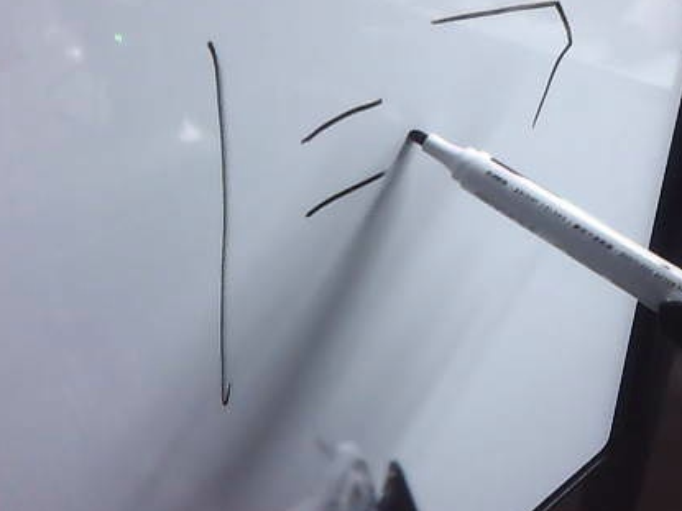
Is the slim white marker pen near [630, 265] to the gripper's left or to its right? Right.
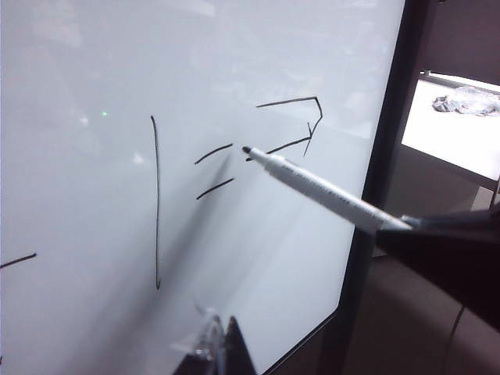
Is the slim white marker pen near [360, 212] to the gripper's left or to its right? Right.
